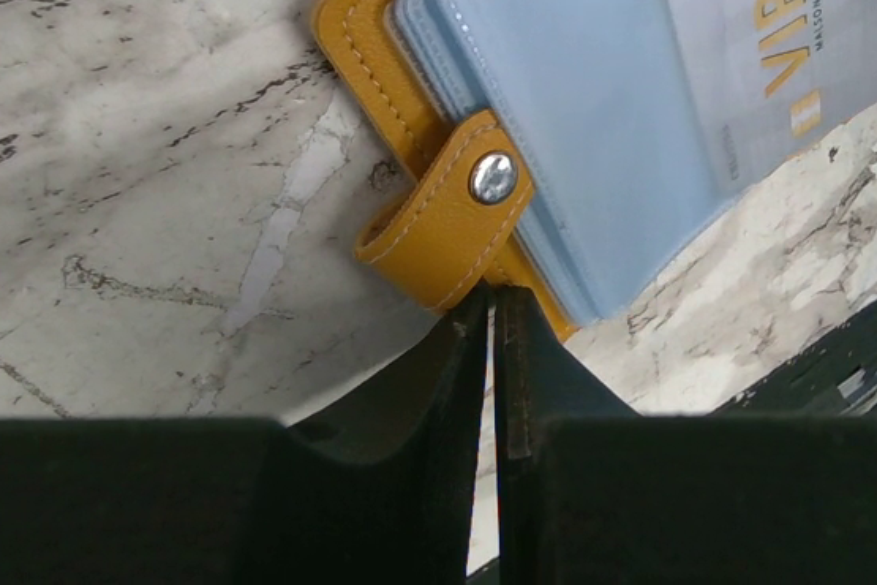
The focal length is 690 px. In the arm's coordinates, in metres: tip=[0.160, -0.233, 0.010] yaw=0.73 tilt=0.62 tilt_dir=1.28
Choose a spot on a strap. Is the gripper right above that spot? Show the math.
Strap: pixel (459, 214)
Spot straight below the gripper: (487, 293)
Gap right in the picture ≈ -0.012 m
Gap up in the picture ≈ 0.033 m
Picture right, in the arm's axes = (cos(yaw), sin(yaw)) = (cos(0.73), sin(0.73)) = (0.745, 0.667)
Picture up, in the arm's axes = (-sin(yaw), cos(yaw)) = (-0.667, 0.745)
Move = gap right × picture right + gap up × picture up = -0.012 × (0.745, 0.667) + 0.033 × (-0.667, 0.745) = (-0.031, 0.017) m
Target = tip + move = (0.160, -0.233) + (-0.031, 0.017) = (0.129, -0.216) m
Distance to move = √((-0.031)² + 0.017²) = 0.035 m
Lined up (within 0.02 m)? 0.035 ≥ 0.02, so no
